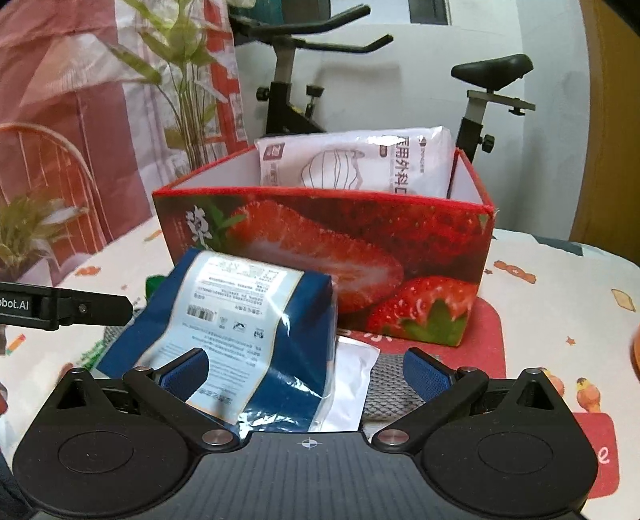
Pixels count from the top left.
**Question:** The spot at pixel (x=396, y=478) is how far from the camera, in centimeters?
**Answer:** Around 4.4 cm.

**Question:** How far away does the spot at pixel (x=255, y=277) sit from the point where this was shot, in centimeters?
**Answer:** It's about 21.7 cm away.

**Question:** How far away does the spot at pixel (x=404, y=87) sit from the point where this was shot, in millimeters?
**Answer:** Close to 881 mm.

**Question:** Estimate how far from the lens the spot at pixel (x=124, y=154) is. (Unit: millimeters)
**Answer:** The depth is 482 mm.

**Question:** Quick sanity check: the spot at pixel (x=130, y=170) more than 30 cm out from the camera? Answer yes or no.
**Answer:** yes

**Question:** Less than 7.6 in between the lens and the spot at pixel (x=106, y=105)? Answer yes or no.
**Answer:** no

